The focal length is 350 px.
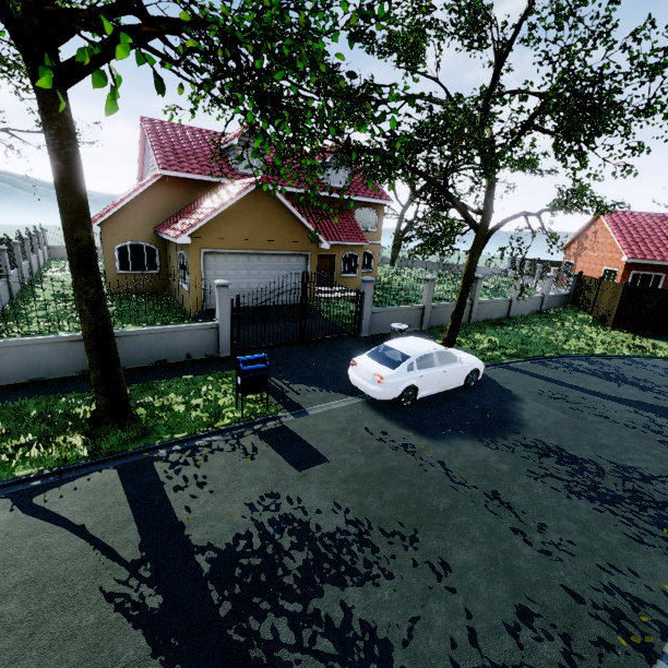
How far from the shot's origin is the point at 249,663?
375cm

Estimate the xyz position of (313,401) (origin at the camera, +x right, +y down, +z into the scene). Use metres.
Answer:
(-0.54, 1.79, 9.36)

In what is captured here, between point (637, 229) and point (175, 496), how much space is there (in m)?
32.3

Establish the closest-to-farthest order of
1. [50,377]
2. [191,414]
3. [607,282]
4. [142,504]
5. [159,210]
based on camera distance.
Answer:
[142,504] < [191,414] < [50,377] < [159,210] < [607,282]

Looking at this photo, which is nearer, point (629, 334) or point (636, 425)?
point (636, 425)

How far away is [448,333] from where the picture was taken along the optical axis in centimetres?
1418

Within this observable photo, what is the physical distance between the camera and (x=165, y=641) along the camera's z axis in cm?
389

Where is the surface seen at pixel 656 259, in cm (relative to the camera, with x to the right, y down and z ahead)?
(2083, -483, 2231)

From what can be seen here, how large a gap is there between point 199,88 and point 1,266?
53.4 feet

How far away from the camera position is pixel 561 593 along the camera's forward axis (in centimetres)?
471

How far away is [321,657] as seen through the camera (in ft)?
12.6

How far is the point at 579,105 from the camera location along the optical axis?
1106cm

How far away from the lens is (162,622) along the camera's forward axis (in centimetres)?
406

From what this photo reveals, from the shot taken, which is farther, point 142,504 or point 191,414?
point 191,414

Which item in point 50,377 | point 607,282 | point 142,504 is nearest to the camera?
point 142,504

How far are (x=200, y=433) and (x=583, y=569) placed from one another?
7.08 meters

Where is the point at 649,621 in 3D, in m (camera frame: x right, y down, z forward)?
(4.04, 3.67, 4.45)

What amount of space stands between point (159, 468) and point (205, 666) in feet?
11.5

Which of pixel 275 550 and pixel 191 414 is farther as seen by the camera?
pixel 191 414

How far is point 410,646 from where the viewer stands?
13.1 ft

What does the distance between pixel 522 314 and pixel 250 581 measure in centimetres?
2181

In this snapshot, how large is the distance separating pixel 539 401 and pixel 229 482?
8.95 metres

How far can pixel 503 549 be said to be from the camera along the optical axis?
5.31 m
